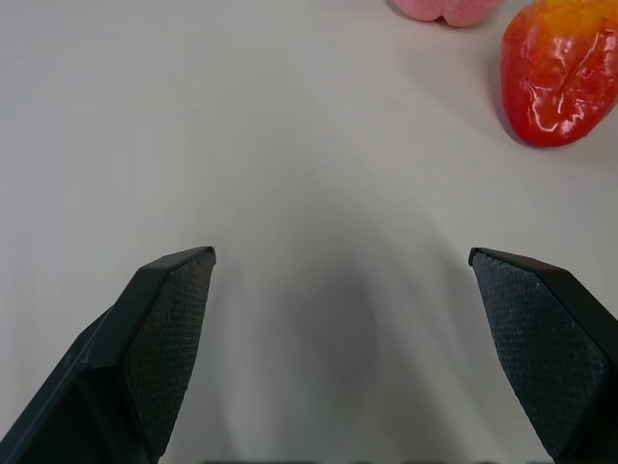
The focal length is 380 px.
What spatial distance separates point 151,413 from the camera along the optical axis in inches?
2.60

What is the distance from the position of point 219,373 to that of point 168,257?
0.039 metres

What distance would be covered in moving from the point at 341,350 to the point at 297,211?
5.2 cm

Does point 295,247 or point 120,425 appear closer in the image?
point 120,425

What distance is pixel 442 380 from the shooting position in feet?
0.353

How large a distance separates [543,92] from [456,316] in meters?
0.106

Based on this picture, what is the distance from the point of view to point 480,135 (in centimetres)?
16.1

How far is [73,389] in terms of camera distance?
2.17 inches

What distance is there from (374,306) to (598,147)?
0.404 feet

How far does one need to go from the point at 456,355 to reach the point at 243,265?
0.071 m

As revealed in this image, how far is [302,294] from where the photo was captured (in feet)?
0.398

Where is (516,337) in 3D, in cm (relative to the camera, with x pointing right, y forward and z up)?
(4.4, 8.1, -2.2)

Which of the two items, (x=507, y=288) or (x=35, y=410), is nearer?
(x=35, y=410)

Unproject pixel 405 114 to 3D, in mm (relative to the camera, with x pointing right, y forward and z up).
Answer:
(42, 168, 53)

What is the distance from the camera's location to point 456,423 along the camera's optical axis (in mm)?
102

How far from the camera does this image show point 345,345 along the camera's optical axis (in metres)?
0.113

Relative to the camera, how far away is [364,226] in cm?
13.5

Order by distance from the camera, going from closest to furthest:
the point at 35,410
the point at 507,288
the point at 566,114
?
1. the point at 35,410
2. the point at 507,288
3. the point at 566,114

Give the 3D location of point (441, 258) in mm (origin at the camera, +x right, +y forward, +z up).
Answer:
(45, 128, -8)

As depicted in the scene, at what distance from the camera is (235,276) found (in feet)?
0.408

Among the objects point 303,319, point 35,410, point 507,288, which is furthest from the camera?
point 303,319

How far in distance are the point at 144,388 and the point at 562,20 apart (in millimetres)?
192

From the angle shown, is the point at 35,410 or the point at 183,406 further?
the point at 183,406
